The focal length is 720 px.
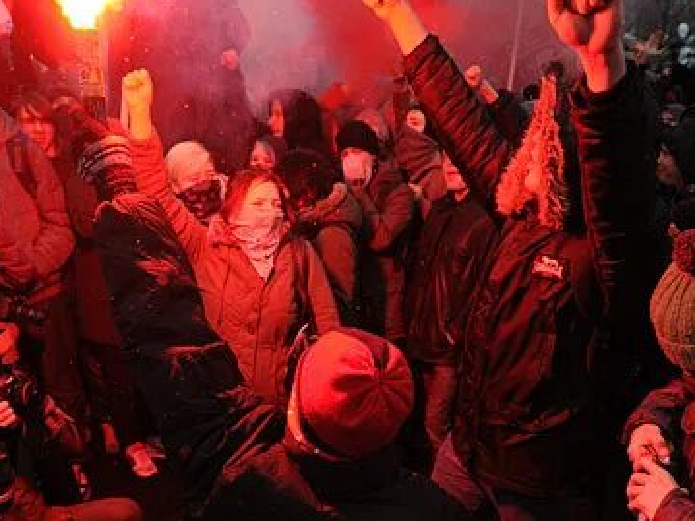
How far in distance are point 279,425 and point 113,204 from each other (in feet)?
3.21

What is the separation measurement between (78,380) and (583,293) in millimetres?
3486

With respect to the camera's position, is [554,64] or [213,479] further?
[554,64]

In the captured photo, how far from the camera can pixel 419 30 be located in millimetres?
2955

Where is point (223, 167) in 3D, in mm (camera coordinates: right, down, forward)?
(-1347, -1021, 7930)

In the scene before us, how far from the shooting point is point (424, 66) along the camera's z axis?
9.73ft

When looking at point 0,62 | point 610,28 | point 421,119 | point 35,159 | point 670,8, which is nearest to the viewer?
point 610,28

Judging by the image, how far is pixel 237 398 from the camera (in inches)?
76.4

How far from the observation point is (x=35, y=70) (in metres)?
6.66

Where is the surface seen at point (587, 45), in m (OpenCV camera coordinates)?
(0.60, -0.53, 1.74)

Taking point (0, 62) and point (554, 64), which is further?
point (0, 62)

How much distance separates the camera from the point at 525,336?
108 inches

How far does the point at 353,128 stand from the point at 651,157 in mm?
3936

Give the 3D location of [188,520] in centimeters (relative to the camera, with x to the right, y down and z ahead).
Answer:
(-39, 65, 186)

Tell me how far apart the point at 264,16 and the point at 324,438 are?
11.6 metres

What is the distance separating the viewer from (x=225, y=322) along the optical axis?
3.56 meters

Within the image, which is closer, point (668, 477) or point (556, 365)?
point (668, 477)

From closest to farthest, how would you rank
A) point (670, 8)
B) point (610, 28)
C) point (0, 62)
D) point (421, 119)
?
point (610, 28) < point (421, 119) < point (0, 62) < point (670, 8)

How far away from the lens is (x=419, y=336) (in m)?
4.39

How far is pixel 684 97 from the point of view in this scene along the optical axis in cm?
1071

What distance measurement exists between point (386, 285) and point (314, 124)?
3456mm

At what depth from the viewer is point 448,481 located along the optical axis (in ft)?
10.5

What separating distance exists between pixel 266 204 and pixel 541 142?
4.74ft
